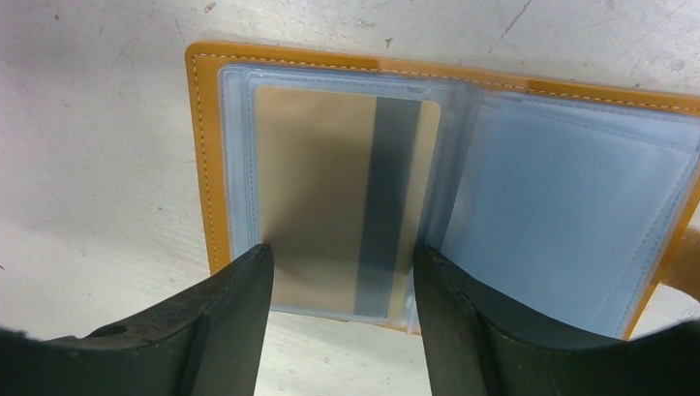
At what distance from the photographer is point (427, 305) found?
0.393ft

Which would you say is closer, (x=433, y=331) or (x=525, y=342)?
(x=525, y=342)

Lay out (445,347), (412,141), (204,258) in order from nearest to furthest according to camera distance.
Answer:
1. (445,347)
2. (412,141)
3. (204,258)

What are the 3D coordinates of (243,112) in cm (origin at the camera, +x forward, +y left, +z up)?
(13.6, 3.4, 2.7)

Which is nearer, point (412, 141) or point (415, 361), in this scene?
point (412, 141)

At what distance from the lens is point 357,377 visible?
192 mm

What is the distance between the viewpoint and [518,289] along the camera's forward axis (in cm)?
14.4

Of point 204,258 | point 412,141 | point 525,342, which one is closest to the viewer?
point 525,342

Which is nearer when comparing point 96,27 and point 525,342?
point 525,342

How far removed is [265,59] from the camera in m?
0.130

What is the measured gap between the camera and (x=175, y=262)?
175 millimetres

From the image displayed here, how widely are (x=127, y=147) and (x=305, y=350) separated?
4.43 inches

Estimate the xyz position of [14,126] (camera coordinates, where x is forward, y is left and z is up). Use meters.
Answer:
(0.155, 0.125, 0.027)

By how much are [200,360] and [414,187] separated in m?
0.086

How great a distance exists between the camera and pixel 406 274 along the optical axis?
0.154 meters

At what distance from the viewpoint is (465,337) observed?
82 millimetres

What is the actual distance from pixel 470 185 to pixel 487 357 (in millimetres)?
74

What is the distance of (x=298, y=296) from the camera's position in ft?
0.544

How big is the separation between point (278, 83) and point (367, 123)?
3.0 cm

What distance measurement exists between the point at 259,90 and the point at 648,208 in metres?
0.126

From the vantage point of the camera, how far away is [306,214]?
14.7 centimetres

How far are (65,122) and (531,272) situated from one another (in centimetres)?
17.3

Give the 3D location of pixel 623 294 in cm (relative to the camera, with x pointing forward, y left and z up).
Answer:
(14.2, -9.3, -3.3)
